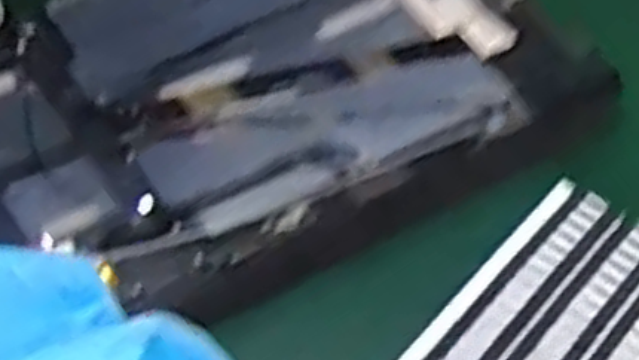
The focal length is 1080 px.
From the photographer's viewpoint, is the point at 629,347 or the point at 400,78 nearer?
the point at 629,347

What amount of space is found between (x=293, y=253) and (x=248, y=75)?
85 mm

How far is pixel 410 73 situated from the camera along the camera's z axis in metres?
0.415

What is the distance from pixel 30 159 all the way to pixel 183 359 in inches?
4.78

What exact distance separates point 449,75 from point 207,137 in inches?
3.81

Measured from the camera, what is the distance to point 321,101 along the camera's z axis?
0.400m

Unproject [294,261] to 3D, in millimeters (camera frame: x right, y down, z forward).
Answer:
(-8, 27, 363)

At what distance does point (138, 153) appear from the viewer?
1.232 ft

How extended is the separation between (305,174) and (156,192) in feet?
0.167

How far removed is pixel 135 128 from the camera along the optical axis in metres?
0.386

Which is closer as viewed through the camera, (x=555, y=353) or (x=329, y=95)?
(x=555, y=353)

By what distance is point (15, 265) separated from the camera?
303 mm

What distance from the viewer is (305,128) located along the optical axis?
0.390 metres

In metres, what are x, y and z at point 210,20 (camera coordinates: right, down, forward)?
(-0.043, -0.062, 0.429)

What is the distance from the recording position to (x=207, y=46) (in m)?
0.415

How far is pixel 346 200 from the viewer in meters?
0.369

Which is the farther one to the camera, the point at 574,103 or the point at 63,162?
the point at 574,103

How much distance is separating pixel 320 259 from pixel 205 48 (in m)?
0.099

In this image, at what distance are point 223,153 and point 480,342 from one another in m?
0.110

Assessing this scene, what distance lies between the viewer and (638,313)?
1.220 feet

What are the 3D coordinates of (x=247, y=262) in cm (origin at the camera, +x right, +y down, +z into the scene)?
(-2.3, 2.7, 35.3)
